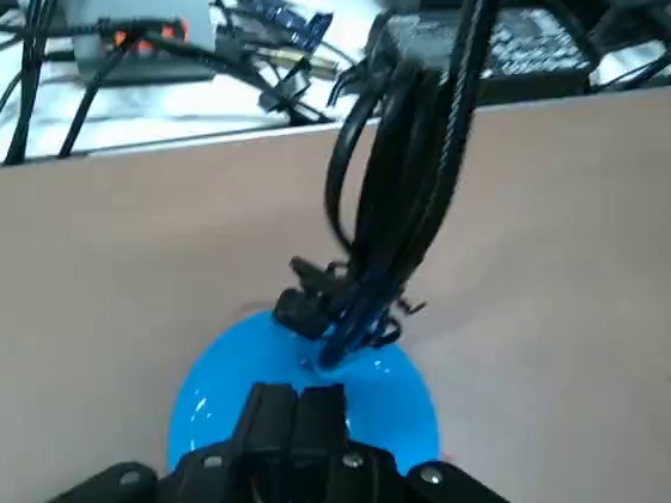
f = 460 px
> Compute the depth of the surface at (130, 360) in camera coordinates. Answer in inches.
About 9.4 in from the camera.
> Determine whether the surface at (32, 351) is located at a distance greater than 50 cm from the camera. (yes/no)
no
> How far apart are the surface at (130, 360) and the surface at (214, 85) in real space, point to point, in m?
Best guess: 0.213 m.
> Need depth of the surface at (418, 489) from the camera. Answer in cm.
It's roughly 9.2 cm from the lens.
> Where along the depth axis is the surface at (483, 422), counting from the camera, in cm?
It's roughly 26.3 cm from the lens.
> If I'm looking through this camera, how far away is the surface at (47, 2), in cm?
That's 26.9 cm.
